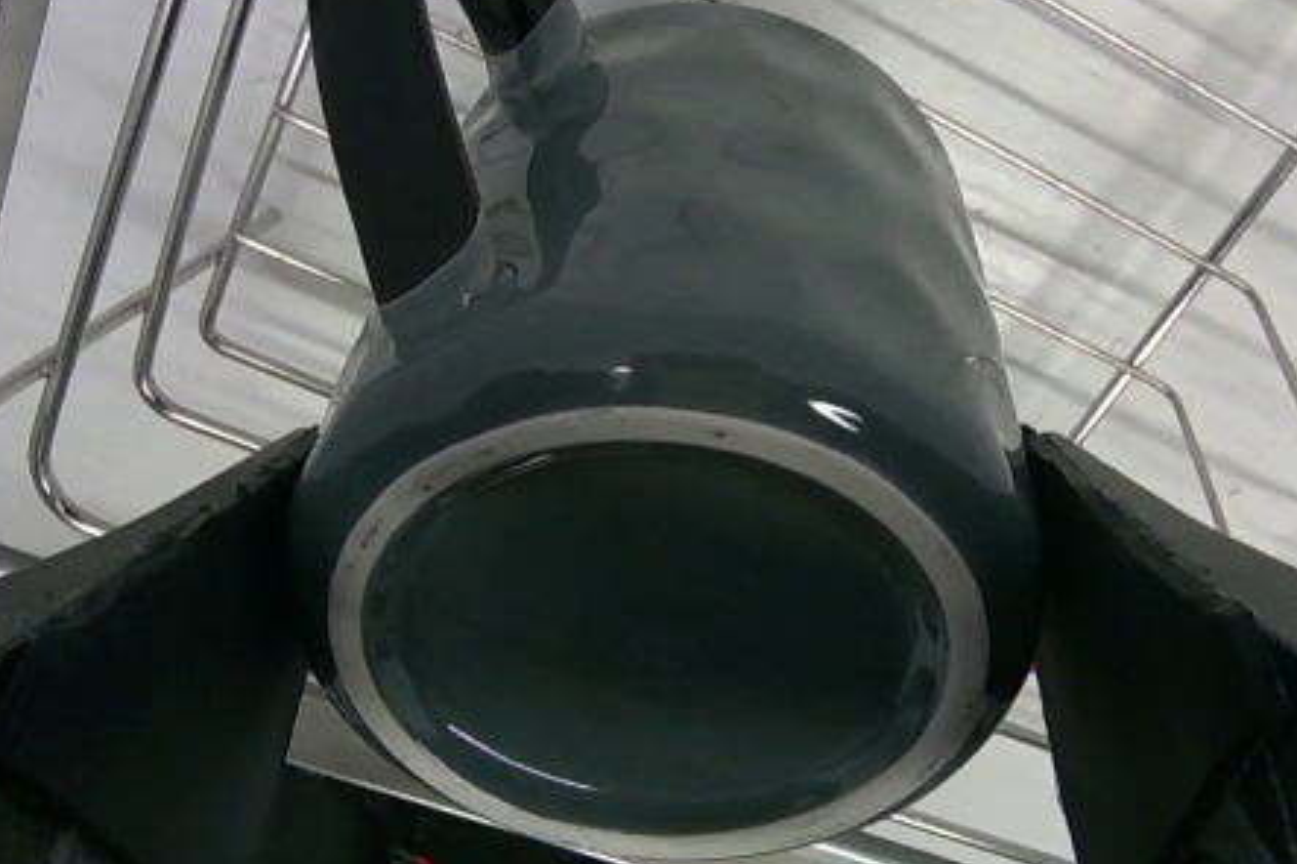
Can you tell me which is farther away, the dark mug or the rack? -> the rack
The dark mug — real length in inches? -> 4.6 in
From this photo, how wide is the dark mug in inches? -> 2.7 in
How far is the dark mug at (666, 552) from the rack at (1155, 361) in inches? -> 8.4 in
